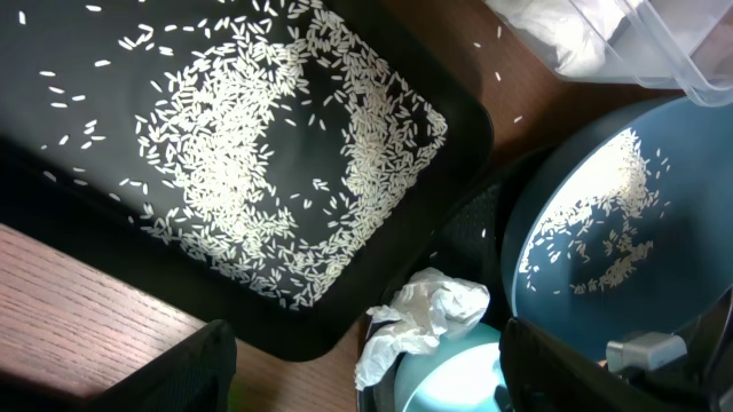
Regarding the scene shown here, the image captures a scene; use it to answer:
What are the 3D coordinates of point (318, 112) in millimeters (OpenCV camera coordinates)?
(-30, -56, 218)

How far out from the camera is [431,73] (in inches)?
8.64

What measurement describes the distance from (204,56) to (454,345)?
226 mm

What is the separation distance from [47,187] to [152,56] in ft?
0.292

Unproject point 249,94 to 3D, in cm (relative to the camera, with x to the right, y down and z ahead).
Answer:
(-6.7, -6.3, 20.6)

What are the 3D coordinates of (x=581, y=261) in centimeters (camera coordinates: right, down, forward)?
(16.6, 4.2, 29.1)

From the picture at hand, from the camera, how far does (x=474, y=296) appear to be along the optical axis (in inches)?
9.79

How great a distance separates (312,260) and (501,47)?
184 millimetres

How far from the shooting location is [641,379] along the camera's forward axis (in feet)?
0.645

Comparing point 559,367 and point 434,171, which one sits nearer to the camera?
point 559,367

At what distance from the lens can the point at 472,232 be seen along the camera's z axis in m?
0.261

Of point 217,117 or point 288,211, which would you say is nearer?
point 217,117

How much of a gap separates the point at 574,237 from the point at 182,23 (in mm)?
289

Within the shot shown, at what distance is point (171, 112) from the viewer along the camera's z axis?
20.0 centimetres

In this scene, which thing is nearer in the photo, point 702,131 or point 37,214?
point 37,214

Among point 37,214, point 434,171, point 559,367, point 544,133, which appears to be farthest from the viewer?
point 544,133

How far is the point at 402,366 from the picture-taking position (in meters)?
0.255

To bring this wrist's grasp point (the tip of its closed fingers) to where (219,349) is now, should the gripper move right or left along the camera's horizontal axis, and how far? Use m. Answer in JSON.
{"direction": "left", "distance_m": 0.036}

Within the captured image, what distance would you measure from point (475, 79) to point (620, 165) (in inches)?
4.81

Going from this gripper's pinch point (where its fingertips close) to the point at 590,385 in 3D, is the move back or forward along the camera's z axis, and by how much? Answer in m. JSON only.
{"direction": "back", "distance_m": 0.034}

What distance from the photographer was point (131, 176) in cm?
20.5

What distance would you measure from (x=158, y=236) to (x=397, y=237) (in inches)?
5.70

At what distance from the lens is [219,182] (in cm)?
21.6

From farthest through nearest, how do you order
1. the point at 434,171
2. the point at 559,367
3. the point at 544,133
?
1. the point at 544,133
2. the point at 434,171
3. the point at 559,367

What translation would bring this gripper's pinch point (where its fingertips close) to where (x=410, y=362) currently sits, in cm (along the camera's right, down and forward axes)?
(2.9, 7.0, 15.4)

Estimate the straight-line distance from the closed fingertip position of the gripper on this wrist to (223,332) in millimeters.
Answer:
36

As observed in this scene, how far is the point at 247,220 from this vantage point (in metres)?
0.227
